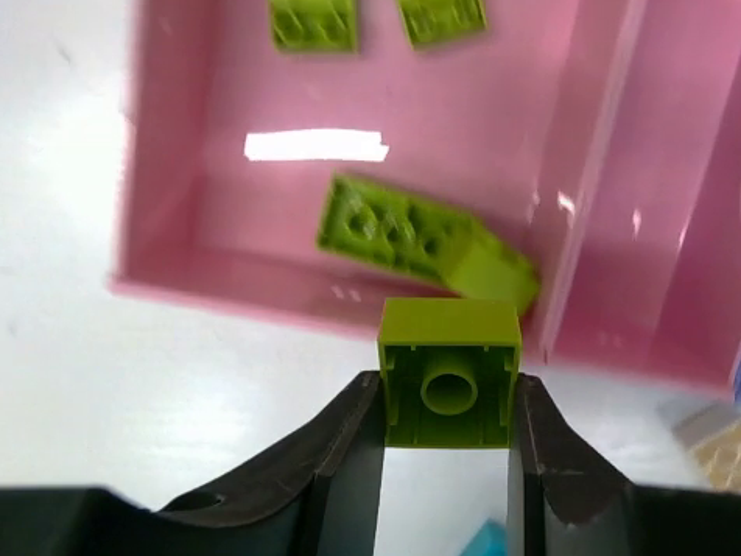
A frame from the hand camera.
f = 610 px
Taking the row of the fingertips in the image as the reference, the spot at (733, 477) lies below it.
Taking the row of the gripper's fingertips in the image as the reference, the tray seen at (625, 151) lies above it.
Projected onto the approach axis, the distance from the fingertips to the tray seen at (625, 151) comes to 5.8 inches.
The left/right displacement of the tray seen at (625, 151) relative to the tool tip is 3.0 inches to the right.
